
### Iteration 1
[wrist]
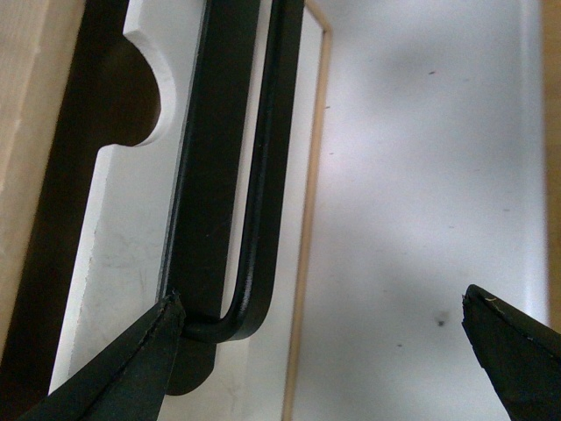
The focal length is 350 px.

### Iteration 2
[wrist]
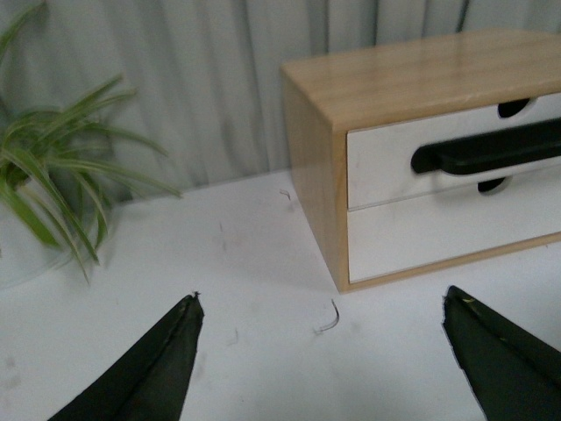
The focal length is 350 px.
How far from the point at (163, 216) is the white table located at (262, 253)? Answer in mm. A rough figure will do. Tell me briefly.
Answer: approx 216 millimetres
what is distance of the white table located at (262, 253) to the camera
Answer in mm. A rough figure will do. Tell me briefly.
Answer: Somewhere near 488 millimetres.
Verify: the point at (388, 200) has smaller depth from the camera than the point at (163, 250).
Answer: yes
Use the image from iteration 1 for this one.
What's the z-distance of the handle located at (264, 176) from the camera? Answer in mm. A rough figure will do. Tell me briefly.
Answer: Maybe 117 millimetres.
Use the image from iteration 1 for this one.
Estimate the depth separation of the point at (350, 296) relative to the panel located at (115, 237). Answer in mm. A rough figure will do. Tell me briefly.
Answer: Just about 148 millimetres.
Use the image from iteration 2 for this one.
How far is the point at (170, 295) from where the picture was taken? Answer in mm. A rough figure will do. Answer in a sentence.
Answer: That's 441 millimetres.
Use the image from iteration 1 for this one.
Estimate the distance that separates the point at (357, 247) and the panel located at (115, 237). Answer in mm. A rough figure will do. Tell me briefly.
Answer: Straight line: 190 millimetres.
